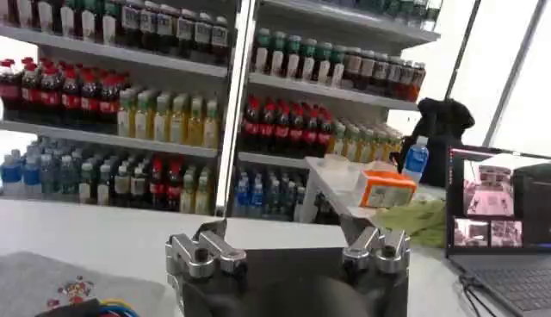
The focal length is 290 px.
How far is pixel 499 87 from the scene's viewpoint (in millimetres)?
2142

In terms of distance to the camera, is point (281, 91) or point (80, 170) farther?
point (281, 91)

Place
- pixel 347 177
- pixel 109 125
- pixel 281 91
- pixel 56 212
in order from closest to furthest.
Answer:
pixel 56 212
pixel 347 177
pixel 109 125
pixel 281 91

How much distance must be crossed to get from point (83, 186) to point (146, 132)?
371mm

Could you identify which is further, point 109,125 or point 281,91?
point 281,91

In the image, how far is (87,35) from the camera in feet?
3.706

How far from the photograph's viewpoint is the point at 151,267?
0.422m

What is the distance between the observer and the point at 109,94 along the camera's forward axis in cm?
118.8

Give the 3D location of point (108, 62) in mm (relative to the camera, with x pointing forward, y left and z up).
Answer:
(1425, 859, 510)

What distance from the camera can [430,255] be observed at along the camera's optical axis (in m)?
0.612

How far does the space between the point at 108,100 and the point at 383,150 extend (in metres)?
1.298

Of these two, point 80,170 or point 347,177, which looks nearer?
point 347,177

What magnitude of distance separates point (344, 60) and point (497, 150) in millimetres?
837

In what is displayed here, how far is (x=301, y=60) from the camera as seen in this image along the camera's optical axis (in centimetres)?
131.0

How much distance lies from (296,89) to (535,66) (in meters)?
1.922

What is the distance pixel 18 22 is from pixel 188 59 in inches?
25.17

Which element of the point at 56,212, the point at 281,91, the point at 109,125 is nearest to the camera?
the point at 56,212

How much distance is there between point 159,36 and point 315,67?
2.273 ft

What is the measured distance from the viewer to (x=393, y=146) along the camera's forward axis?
146.7cm

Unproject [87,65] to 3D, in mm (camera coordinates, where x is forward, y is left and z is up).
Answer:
(1414, 961, 494)

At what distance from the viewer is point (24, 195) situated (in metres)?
1.218

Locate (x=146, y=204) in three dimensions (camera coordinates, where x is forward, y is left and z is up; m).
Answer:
(1.323, 0.617, -0.190)

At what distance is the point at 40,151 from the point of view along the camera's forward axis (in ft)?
4.227
